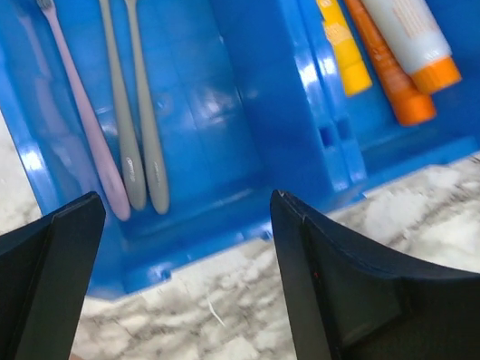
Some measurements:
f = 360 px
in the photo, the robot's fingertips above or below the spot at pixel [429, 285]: Above
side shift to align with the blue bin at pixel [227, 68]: Right: 2.8 cm
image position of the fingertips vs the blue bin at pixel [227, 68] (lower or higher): Lower
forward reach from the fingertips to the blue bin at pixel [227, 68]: 15.2 cm
